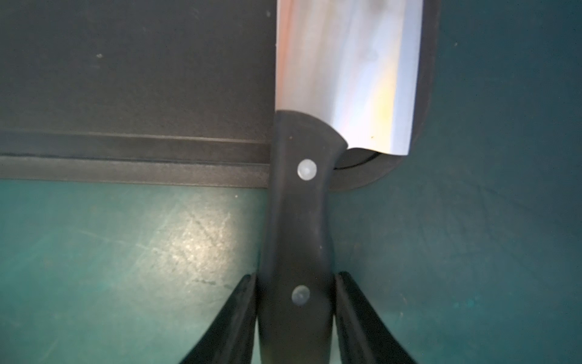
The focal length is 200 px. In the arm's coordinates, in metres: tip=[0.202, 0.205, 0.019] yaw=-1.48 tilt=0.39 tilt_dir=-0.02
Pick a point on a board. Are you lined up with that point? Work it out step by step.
Board: pixel (126, 79)
Spot straight below the gripper: (300, 296)
Gap right in the image ≈ -0.078 m
Gap up in the image ≈ 0.091 m
Image right, in the arm's axes = (cos(yaw), sin(yaw)) = (cos(-1.48), sin(-1.48)) = (0.091, -0.996)
Image up, in the arm's axes = (-sin(yaw), cos(yaw)) = (0.996, 0.091)
Move = gap right × image right + gap up × image up = -0.078 × (0.091, -0.996) + 0.091 × (0.996, 0.091) = (0.084, 0.086) m
New position = tip + move = (0.202, 0.205) + (0.084, 0.086) = (0.286, 0.291) m
Distance to move = √(0.084² + 0.086²) = 0.120 m
Lined up (within 0.02 m)? 0.120 ≥ 0.02, so no
